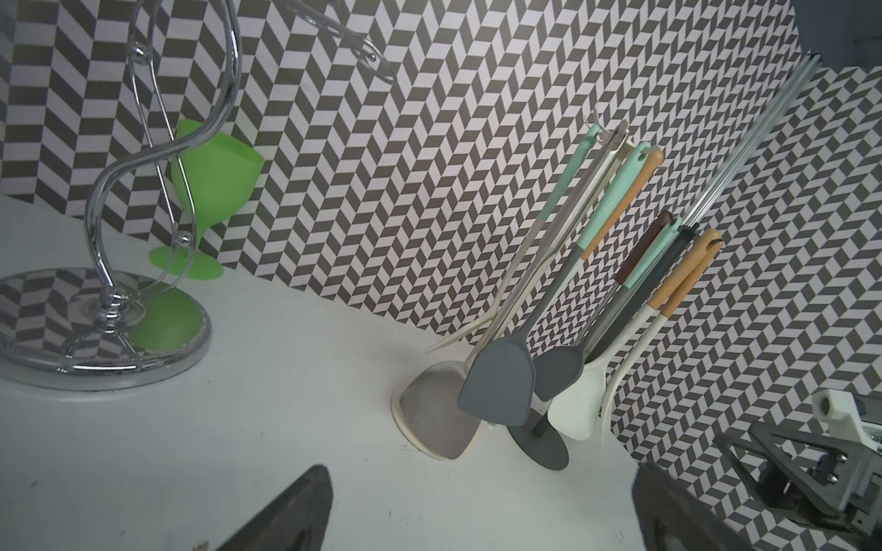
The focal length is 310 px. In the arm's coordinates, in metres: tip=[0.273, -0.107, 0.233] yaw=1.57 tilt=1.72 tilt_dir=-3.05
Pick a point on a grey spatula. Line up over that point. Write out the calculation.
Grey spatula: at (497, 386)
Going straight down, the gripper lands: below the image
Error right in the image ≈ 0.092 m
Error up in the image ≈ 0.238 m
Image right, in the arm's axes = (cos(yaw), sin(yaw)) = (cos(1.57), sin(1.57)) = (0.001, 1.000)
Image up, in the arm's axes = (-sin(yaw), cos(yaw)) = (-1.000, 0.001)
Move = error right × image right + error up × image up = 0.092 × (0.001, 1.000) + 0.238 × (-1.000, 0.001) = (-0.238, 0.092) m
Goal = tip + move = (0.273, -0.107) + (-0.238, 0.092) = (0.035, -0.015) m
Distance to move = √((-0.238)² + 0.092²) = 0.255 m
Lined up already (within 0.02 m)? 0.255 ≥ 0.02, so no
